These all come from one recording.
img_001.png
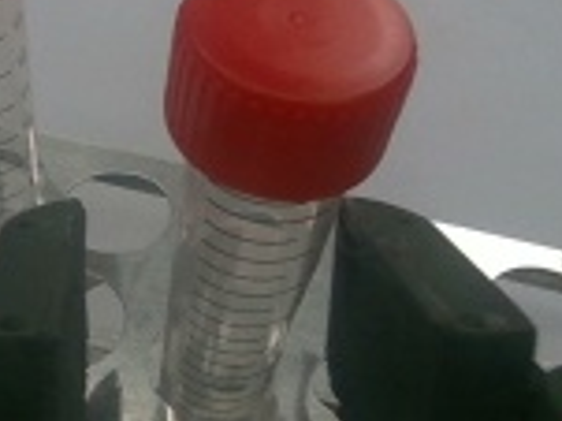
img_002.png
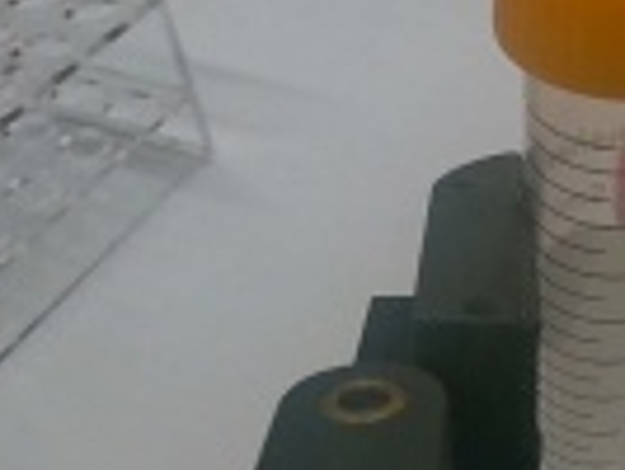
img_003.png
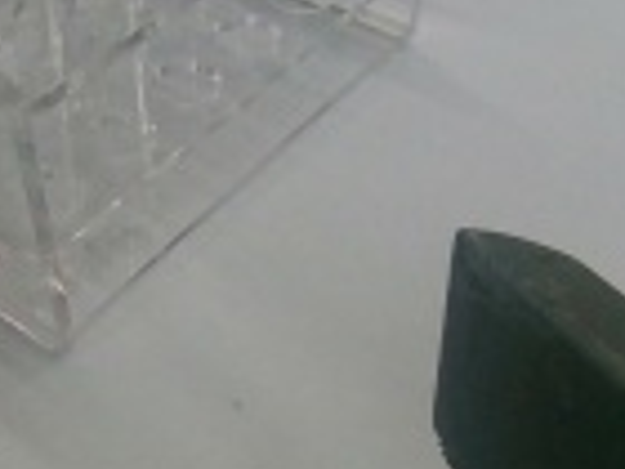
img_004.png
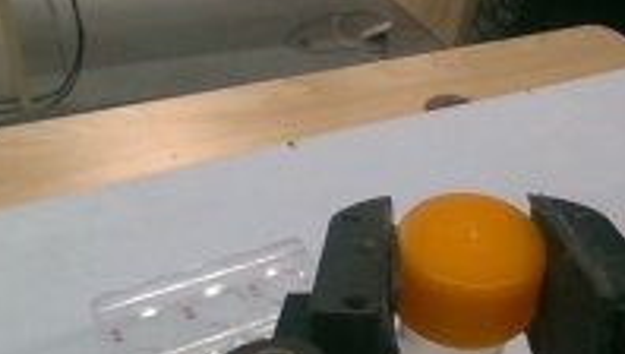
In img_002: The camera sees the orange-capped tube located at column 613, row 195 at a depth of 7.8 centimetres.
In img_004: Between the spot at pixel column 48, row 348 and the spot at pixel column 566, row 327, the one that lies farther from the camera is the spot at pixel column 48, row 348.
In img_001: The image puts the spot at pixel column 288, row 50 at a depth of 6.8 centimetres.
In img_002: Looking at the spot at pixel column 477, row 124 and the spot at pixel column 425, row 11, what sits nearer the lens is the spot at pixel column 477, row 124.
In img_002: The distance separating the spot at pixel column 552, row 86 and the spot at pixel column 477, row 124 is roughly 31.7 centimetres.
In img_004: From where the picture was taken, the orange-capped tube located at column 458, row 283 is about 8.7 centimetres away.
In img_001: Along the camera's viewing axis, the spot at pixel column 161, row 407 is 9.7 centimetres out.
